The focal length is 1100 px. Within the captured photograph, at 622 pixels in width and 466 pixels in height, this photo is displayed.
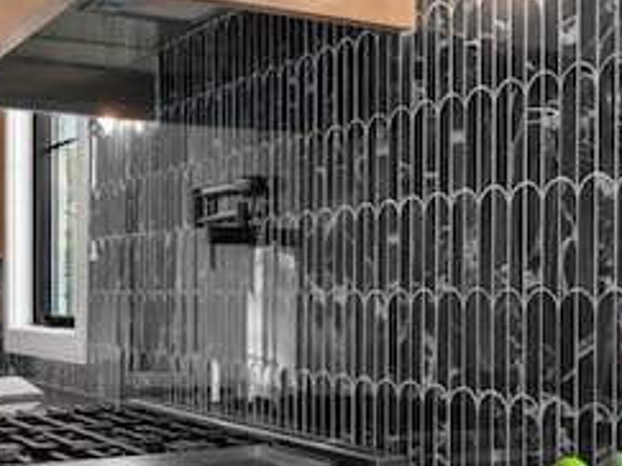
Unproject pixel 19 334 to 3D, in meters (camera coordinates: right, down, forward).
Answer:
(-1.06, 0.37, 3.98)

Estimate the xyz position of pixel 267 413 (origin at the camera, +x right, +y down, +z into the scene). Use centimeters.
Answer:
(-9, 36, 219)

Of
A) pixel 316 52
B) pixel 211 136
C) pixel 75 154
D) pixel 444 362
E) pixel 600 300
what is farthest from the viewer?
pixel 75 154

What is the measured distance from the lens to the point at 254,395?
2.25m

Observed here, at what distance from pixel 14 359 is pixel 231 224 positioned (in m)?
2.01

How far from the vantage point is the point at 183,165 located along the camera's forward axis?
2.64 meters

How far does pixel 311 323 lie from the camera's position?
206 cm

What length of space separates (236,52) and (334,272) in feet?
2.08

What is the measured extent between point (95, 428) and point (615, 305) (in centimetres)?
120

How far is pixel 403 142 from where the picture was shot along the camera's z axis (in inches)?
72.0

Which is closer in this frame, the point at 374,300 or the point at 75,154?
the point at 374,300

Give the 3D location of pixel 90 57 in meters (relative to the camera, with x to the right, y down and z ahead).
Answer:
(-0.47, -0.37, 2.38)

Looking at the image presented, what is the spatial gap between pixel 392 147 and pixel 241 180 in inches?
20.7

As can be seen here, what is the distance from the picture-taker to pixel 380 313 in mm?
1863

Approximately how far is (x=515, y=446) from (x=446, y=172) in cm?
44

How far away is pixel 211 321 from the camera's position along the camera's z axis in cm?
245

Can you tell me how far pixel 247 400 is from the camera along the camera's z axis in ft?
7.48

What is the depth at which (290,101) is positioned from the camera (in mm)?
2171

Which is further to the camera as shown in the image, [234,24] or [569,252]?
[234,24]

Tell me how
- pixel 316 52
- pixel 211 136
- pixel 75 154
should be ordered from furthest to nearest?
pixel 75 154, pixel 211 136, pixel 316 52

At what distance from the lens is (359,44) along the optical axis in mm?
1967

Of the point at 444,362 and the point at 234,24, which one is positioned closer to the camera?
the point at 444,362

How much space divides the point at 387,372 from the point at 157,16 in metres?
0.75
